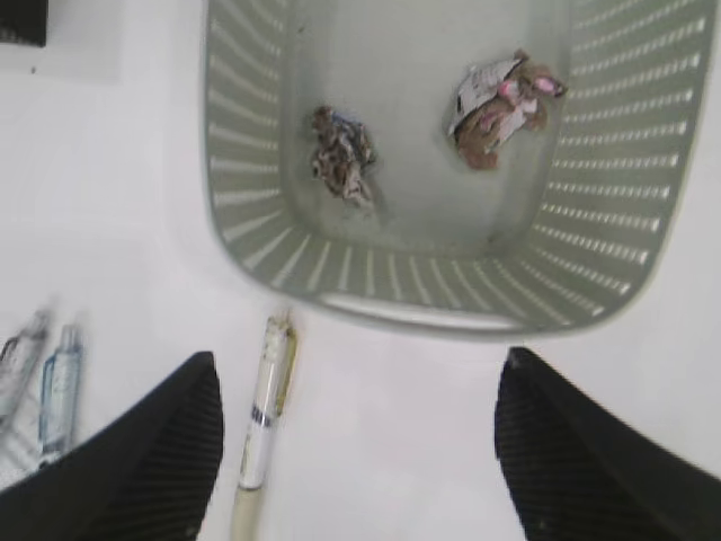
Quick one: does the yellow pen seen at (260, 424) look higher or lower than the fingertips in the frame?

Lower.

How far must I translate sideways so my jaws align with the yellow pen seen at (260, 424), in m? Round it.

Left: 0.04 m.

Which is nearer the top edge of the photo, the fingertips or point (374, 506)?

The fingertips.

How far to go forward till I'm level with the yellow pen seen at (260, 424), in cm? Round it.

11 cm.

